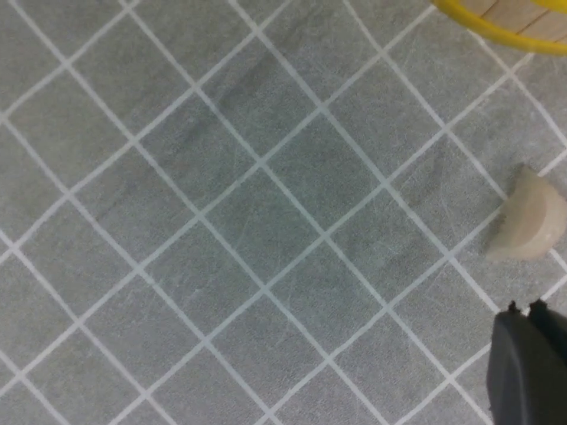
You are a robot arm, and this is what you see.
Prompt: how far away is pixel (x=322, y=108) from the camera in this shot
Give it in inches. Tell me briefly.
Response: About 10.3 in from the camera.

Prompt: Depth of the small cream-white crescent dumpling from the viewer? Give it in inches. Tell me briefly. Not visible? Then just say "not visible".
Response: 9.6 in, roughly.

